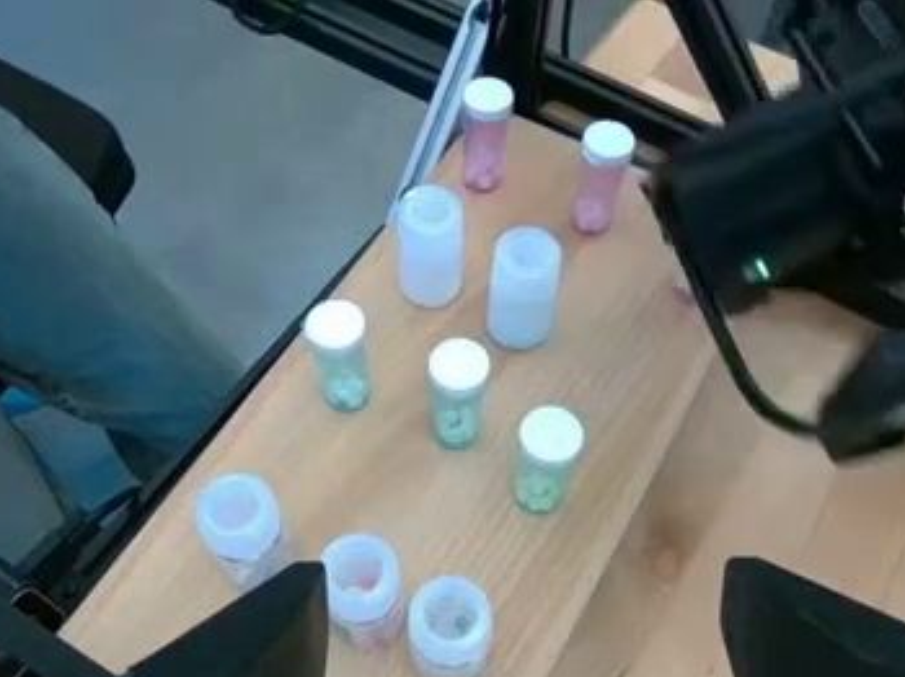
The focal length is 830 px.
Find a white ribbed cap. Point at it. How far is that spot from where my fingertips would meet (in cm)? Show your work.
Where the fingertips would meet: pixel (554, 601), depth ≈ 10.9 cm
White ribbed cap: pixel (239, 512), depth ≈ 34.7 cm
Forward = object depth - fingertip depth = 34.7 - 10.9 = 23.8 cm
Right of the fingertips ≈ -10.9 cm
Down from the fingertips ≈ 0.3 cm
Total distance = √(forward² + right² + down²) = √(23.8² + (-10.9)² + 0.3²) = 26.2 cm
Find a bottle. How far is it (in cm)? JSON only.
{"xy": [456, 368], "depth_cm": 36.7}
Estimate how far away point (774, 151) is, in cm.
27.3
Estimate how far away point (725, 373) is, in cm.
49.6
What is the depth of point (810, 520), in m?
0.45
